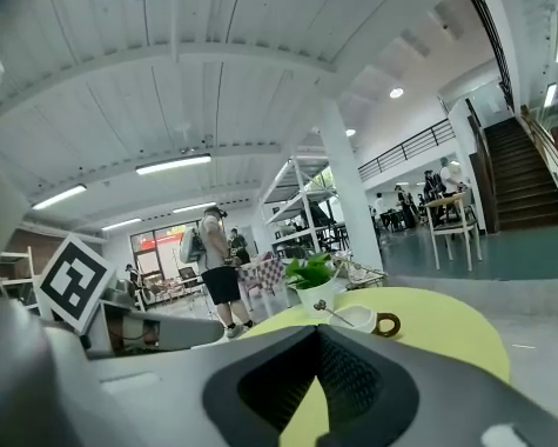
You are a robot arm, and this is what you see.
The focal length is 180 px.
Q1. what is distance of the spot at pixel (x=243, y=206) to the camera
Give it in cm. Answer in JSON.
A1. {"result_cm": 534.4}

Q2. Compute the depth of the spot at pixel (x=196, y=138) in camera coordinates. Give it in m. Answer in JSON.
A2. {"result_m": 2.711}

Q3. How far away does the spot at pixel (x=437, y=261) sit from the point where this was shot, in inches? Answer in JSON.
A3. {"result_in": 49.0}

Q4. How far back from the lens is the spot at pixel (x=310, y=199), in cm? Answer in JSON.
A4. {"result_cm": 213.1}

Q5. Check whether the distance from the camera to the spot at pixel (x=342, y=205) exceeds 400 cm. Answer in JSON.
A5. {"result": false}

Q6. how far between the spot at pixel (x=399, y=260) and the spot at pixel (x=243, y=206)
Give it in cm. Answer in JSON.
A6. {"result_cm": 438.8}

